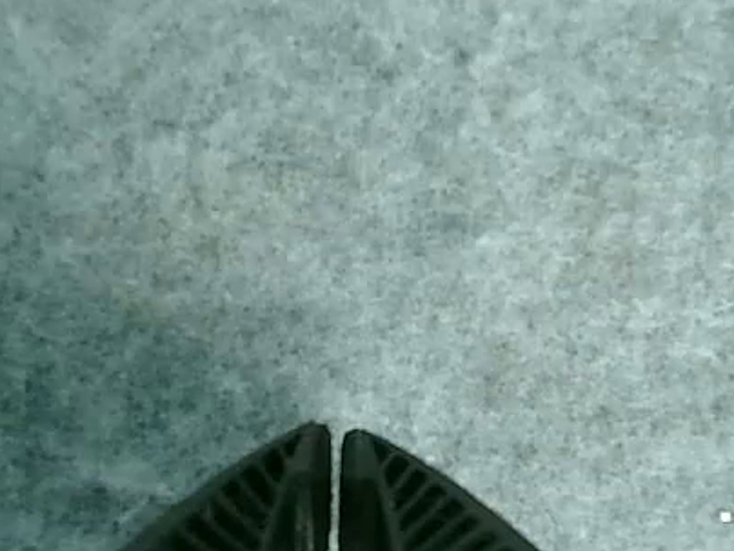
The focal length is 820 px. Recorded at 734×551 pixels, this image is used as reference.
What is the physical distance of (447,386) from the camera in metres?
0.134

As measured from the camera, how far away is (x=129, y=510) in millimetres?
127

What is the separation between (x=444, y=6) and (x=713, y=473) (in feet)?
0.304

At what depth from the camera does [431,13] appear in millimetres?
142

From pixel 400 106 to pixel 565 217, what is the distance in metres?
0.034

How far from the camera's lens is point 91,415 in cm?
12.8

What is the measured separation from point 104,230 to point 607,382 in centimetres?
8.6

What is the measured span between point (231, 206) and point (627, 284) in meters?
0.069

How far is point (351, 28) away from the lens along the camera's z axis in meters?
0.140

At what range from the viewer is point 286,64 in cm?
13.7

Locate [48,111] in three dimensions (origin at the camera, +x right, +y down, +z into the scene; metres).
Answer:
(-0.050, -0.026, 0.132)

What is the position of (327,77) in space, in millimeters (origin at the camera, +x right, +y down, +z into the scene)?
(-6, -33, 138)

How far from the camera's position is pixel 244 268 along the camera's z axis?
133 millimetres

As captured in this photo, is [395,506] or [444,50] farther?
[444,50]

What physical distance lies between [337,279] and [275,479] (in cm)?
3.6

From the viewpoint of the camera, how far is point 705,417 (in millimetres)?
139

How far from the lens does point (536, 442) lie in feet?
0.443

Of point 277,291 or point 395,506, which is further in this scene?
point 277,291

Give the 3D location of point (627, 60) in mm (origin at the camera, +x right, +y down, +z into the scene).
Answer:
(47, -38, 146)

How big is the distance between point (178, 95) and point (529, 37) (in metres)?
0.061
